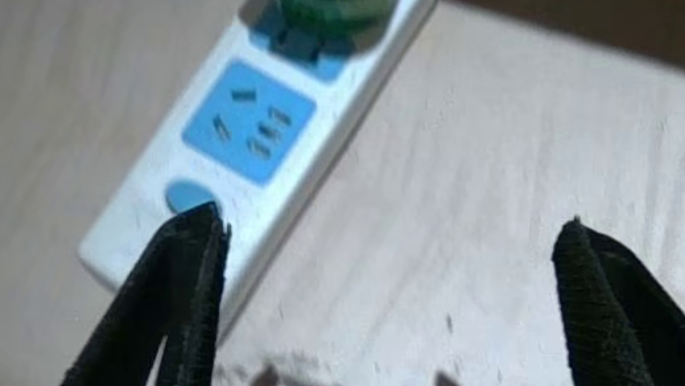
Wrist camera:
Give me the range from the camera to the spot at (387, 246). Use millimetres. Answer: 314 millimetres
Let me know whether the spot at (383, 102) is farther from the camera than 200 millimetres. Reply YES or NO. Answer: YES
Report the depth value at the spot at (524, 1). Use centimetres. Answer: 34.1 centimetres
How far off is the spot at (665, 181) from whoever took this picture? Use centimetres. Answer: 31.5 centimetres
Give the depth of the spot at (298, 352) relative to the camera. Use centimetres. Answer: 30.2 centimetres
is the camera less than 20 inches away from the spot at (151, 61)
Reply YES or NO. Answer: YES
